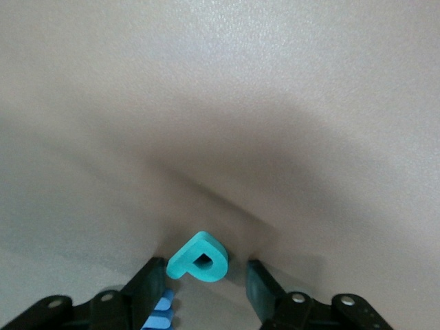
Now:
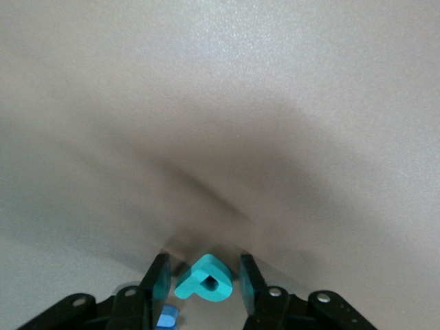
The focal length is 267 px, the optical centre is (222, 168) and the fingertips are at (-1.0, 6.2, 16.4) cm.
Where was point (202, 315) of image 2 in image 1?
[197, 297]
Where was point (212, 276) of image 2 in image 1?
[206, 254]
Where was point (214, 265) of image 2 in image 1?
[208, 242]
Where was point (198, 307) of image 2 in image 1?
[192, 289]
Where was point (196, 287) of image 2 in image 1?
[189, 265]
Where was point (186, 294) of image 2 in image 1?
[179, 274]
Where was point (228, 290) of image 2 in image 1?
[224, 269]
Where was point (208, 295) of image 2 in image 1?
[202, 275]
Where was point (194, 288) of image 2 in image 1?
[187, 267]
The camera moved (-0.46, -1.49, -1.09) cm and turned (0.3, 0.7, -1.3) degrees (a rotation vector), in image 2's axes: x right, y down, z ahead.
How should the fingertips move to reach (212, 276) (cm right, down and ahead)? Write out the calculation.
In image 1: (206, 254)
Lens distortion: small
With the camera's turn undone = (206, 254) rotated by (-0.3, -0.7, 1.3) degrees = (201, 255)
Shift in y = 255 − 276 = -21 px
Pixels from centre = 255 − 168 = 87 px
Depth = (focal length × move down − pixels from centre × move ahead) / shift = (267 × (-1.49) − 87 × (-1.09)) / (-21) = (-397.83 − (-94.83)) / (-21) = -303 / (-21) = 14.4 cm
Right of the camera = (x − centre x) × depth / focal length = (212 − 222) × 14.4 / 267 = -0.5 cm
Down from the camera = (y − centre y) × depth / focal length = (276 − 168) × 14.4 / 267 = 5.8 cm
From the fingertips = (right, down, depth) − fingertips = (-0.5, 5.8, 14.4) − (-1.0, 6.2, 16.4) = (0.5, -0.4, -2.0) cm
Between the fingers? yes
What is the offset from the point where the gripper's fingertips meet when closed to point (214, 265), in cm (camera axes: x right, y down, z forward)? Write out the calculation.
In image 1: (208, 242)
Lens distortion: small
With the camera's turn undone = (208, 242) rotated by (-0.3, -0.7, 1.3) degrees = (203, 243)
Shift in y = 243 − 265 = -22 px
Pixels from centre = 243 − 168 = 75 px
Depth = (focal length × move down − pixels from centre × move ahead) / shift = (267 × (-1.49) − 75 × (-1.09)) / (-22) = (-397.83 − (-81.75)) / (-22) = -316.08 / (-22) = 14.4 cm
Right of the camera = (x − centre x) × depth / focal length = (214 − 222) × 14.4 / 267 = -0.4 cm
Down from the camera = (y − centre y) × depth / focal length = (265 − 168) × 14.4 / 267 = 5.2 cm
From the fingertips = (right, down, depth) − fingertips = (-0.4, 5.2, 14.4) − (-1.0, 6.2, 16.4) = (0.6, -1.0, -2.0) cm
Between the fingers? maybe
